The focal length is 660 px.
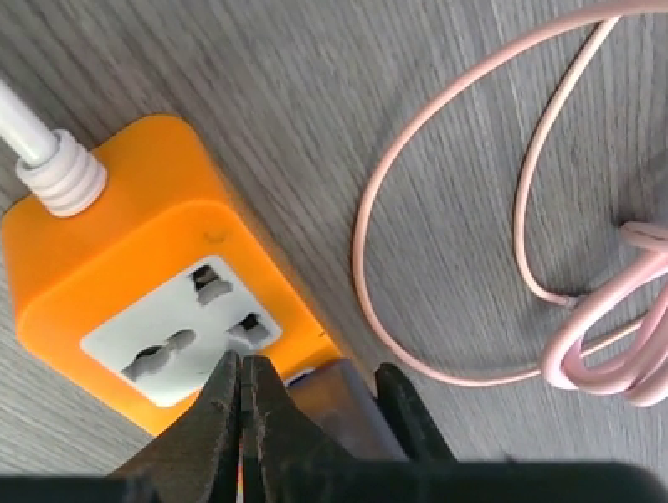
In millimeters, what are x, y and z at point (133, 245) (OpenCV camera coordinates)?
(-35, -1, 110)

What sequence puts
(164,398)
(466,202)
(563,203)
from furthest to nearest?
(563,203), (466,202), (164,398)

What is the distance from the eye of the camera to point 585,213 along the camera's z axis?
0.220 metres

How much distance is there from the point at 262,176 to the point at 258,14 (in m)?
0.039

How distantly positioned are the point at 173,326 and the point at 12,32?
0.061 metres

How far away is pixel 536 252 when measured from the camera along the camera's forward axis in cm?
22.4

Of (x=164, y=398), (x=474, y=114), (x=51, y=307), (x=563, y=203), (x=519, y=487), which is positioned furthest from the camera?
(x=563, y=203)

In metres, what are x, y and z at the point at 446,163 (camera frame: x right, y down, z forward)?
(0.029, -0.023, 0.179)

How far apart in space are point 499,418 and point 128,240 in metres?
0.231

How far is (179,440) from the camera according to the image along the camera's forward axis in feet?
0.289

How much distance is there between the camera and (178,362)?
0.441ft

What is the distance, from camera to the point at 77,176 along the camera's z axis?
0.112 metres

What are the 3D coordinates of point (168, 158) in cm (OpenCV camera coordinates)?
(-3.0, -1.7, 11.9)

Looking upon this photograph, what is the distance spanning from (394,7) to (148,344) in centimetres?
8.6

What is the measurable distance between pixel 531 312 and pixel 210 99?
15.7cm

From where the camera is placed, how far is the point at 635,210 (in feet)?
0.759

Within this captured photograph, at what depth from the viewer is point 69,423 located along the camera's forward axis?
18.2cm

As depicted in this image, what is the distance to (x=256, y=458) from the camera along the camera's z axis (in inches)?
3.31

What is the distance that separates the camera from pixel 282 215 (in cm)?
16.6

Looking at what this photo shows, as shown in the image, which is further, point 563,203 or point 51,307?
point 563,203

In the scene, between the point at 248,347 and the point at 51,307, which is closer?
the point at 51,307

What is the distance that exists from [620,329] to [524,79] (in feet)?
0.507

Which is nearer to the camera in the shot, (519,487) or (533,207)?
(519,487)
